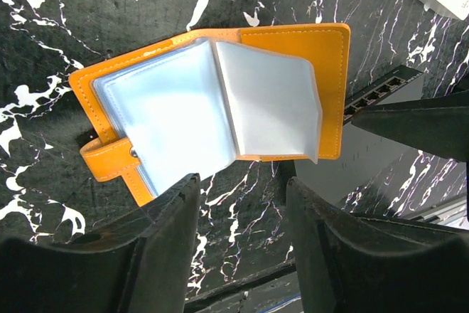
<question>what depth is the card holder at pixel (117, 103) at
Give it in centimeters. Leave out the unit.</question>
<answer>16.2</answer>
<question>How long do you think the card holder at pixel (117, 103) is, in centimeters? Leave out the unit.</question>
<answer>14.3</answer>
